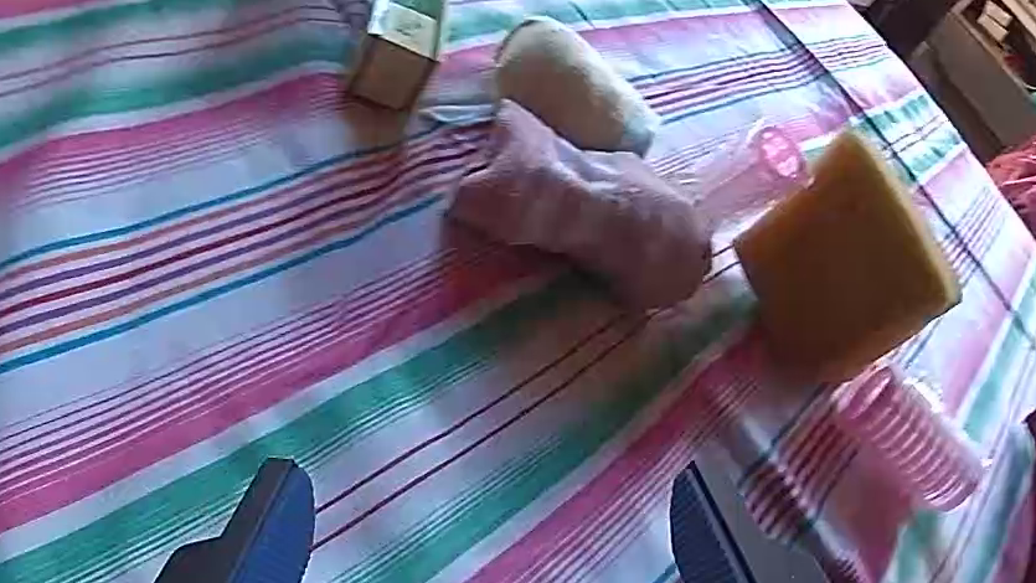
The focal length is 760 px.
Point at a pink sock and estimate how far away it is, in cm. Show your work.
Location: (613, 216)
Edges: (489, 160), (707, 267)
Apparent size = √((707 − 489)² + (267 − 160)²) = 243 px
True size ≈ 8.4 cm
Depth = focal length × true size / apparent size = 760 × 8.4 / 243 = 26.3 cm
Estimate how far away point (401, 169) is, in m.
0.274
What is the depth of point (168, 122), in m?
0.244
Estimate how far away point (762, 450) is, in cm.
25.7
